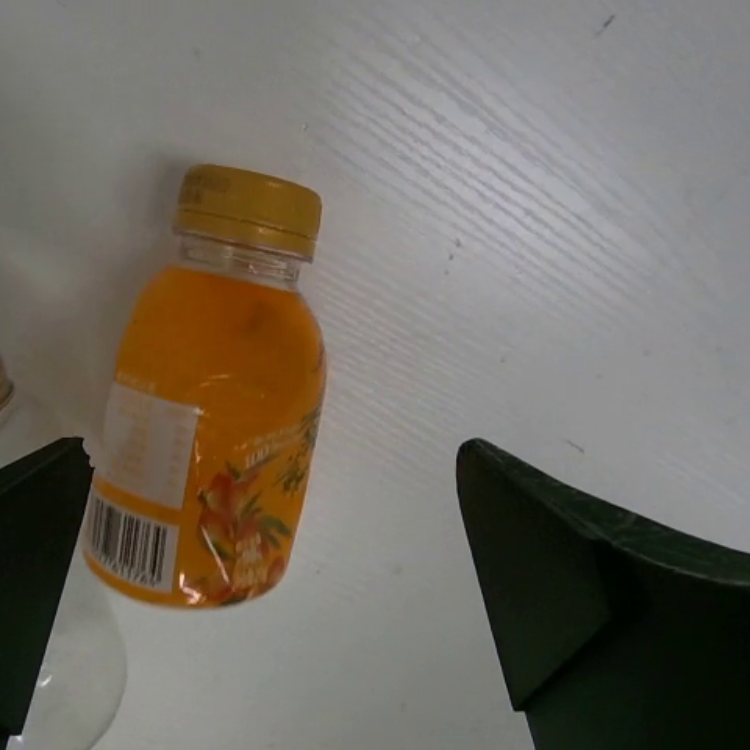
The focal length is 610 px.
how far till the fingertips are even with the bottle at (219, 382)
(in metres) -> 0.014 m
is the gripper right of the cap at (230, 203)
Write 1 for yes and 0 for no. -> 1
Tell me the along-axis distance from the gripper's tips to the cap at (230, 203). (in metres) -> 0.054 m
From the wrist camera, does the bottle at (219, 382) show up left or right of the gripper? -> left
